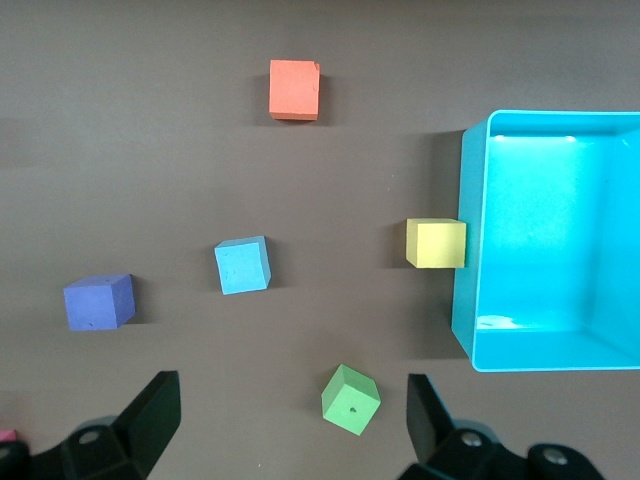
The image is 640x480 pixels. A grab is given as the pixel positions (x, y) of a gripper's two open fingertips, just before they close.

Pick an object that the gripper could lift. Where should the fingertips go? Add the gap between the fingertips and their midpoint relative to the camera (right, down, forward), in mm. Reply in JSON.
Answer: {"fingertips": [[263, 91], [325, 94]], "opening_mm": 78, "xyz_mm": [-35, -189, 490]}

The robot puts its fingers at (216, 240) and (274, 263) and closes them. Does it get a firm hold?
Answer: Yes

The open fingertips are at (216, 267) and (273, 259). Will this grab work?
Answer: Yes

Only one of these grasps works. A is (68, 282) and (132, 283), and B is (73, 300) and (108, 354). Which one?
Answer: A

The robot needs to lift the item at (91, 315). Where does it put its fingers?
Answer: [[90, 270], [108, 330]]

